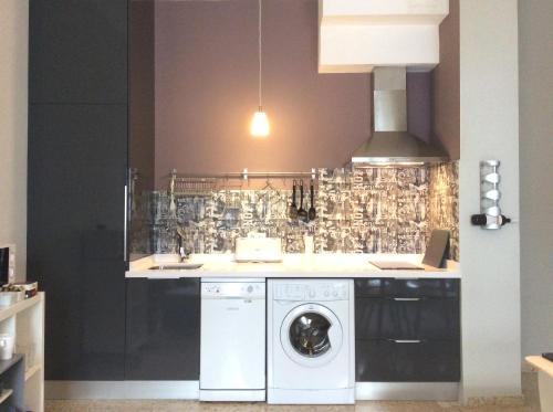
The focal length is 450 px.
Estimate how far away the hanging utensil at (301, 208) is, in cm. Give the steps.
Edges: (302, 183), (302, 221)
Real size ≈ 30.0 cm
Apparent size = 221 - 183 = 38 px
Depth = focal length * real size / apparent size = 450 * 30.0 / 38 = 355.3 cm
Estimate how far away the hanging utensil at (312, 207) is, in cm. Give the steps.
Edges: (312, 181), (312, 221)
Real size ≈ 31.7 cm
Apparent size = 221 - 181 = 40 px
Depth = focal length * real size / apparent size = 450 * 31.7 / 40 = 356.6 cm
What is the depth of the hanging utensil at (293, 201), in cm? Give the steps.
Edges: (293, 182), (293, 219)
Real size ≈ 29.3 cm
Apparent size = 219 - 182 = 37 px
Depth = focal length * real size / apparent size = 450 * 29.3 / 37 = 356.4 cm
